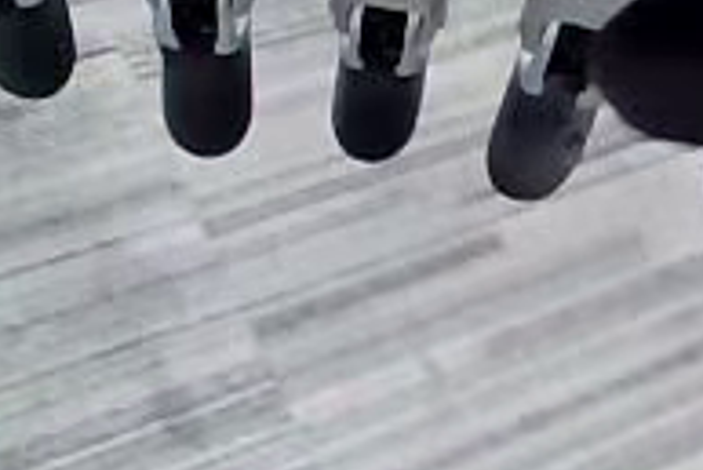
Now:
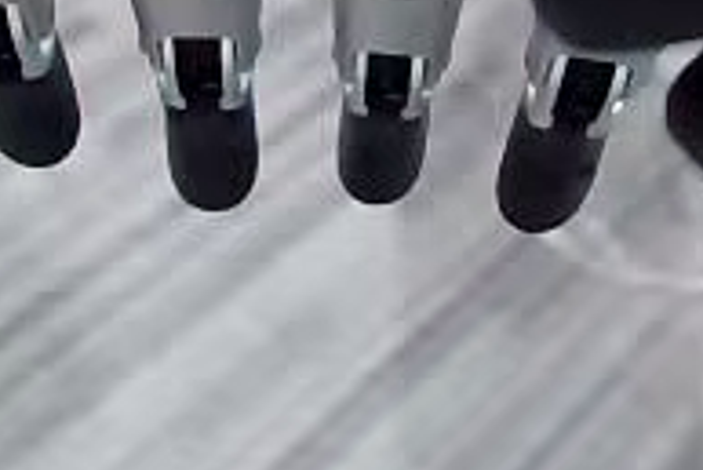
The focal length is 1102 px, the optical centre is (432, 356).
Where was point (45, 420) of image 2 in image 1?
out of view
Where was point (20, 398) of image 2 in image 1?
out of view
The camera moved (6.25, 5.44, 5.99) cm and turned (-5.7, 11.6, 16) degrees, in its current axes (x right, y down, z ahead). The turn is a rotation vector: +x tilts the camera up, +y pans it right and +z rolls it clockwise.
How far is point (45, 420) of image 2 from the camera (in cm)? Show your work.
In image 1: out of view, so can't triangulate
Depth ≈ 54.3 cm
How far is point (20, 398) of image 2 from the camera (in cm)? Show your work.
In image 1: out of view, so can't triangulate
Depth ≈ 54.2 cm
